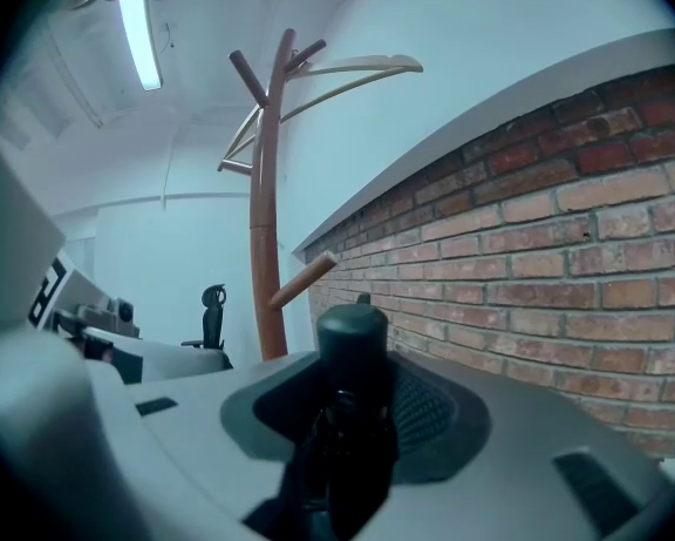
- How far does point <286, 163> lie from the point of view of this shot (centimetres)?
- 201.8 centimetres
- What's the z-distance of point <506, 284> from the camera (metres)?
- 0.285 metres
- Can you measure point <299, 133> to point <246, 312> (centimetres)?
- 188.9 centimetres
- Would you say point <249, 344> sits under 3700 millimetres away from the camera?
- yes
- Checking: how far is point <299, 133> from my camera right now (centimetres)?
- 137.4 centimetres
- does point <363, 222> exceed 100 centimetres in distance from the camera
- no
